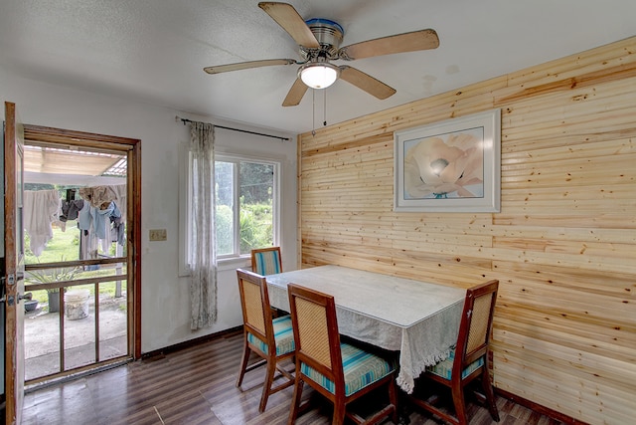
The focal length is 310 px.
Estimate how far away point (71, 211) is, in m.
3.16
